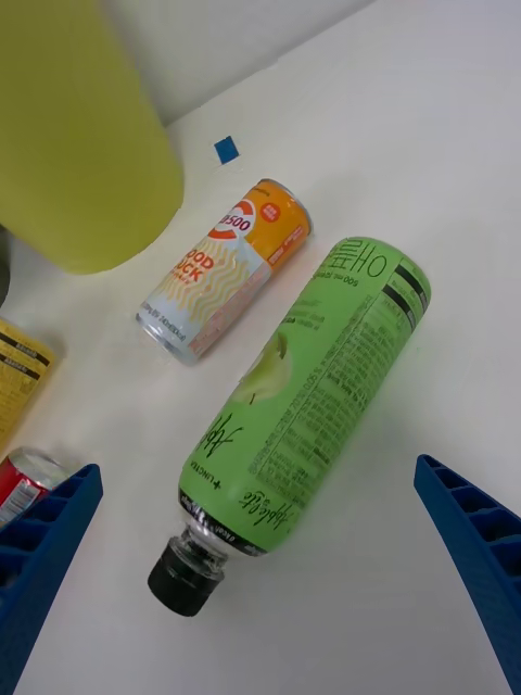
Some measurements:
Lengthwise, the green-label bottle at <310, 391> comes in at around 20.2cm.
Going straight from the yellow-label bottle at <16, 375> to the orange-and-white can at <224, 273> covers 17.8cm.
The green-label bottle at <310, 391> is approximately 6.1cm in width.
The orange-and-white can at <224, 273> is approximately 5.2cm in width.
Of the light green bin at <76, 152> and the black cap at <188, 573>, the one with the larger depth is the light green bin.
